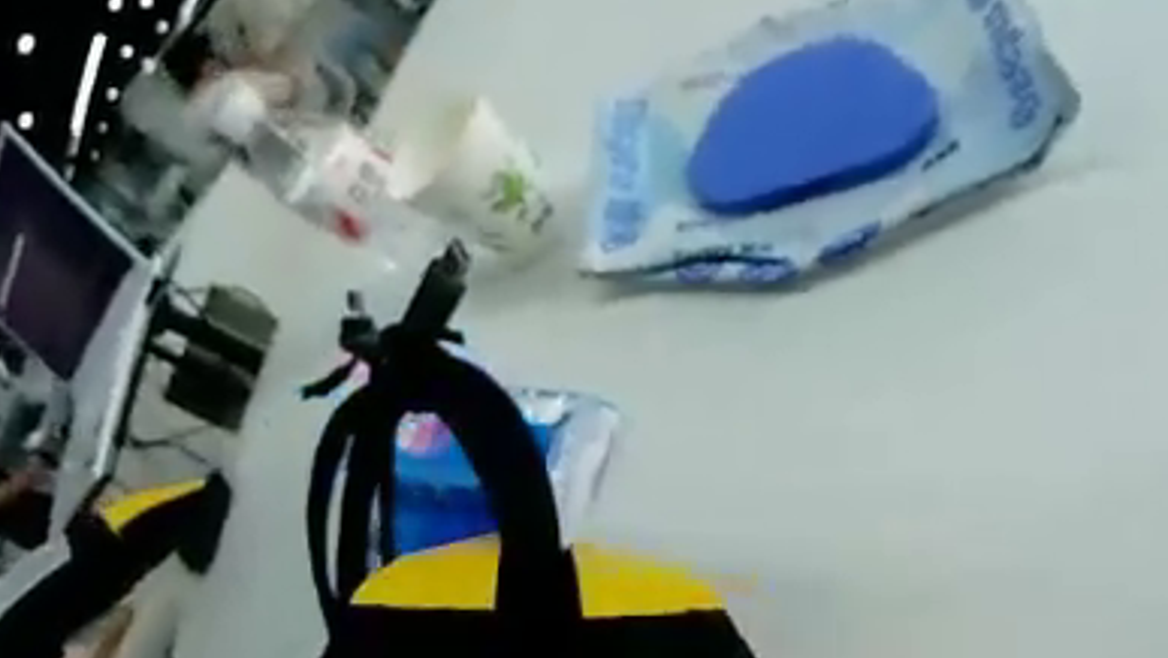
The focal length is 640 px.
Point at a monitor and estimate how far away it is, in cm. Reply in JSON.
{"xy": [49, 264], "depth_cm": 59.4}
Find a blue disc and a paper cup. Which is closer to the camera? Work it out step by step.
Blue disc: pixel (828, 119), depth: about 22.5 cm
Paper cup: pixel (466, 170), depth: about 30.2 cm
Depths: 22.5 < 30.2
Closer: blue disc
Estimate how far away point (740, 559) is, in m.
0.178
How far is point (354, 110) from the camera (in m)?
2.628
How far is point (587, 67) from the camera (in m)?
0.421
